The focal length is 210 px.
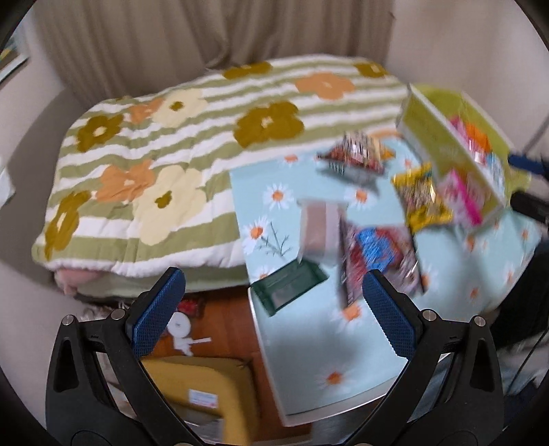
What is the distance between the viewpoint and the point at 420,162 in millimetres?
380

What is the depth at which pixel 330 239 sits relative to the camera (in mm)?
277

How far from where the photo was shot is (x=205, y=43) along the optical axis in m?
0.946

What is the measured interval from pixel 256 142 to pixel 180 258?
43.6 centimetres

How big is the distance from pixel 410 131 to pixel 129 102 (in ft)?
4.505

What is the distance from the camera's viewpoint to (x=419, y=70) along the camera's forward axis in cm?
85.2

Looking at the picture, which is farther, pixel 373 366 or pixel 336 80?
pixel 336 80

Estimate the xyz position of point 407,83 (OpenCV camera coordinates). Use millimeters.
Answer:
(868, -831, 1003)

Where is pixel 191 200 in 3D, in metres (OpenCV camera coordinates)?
(-0.242, -0.027, 0.577)

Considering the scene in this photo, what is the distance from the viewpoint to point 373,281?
0.312ft

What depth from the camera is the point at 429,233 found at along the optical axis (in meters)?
0.299

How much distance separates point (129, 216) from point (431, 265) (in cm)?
77.0

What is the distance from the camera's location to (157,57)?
3.000 ft

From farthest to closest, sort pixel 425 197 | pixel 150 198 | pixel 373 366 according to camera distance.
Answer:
pixel 150 198
pixel 425 197
pixel 373 366

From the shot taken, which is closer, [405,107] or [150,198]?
[405,107]

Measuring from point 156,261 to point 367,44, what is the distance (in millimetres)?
1700

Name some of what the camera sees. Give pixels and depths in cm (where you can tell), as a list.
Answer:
- dark green pack (290, 286): 27.4 cm
- yellow cushion (202, 388)

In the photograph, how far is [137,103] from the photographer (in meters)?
0.945
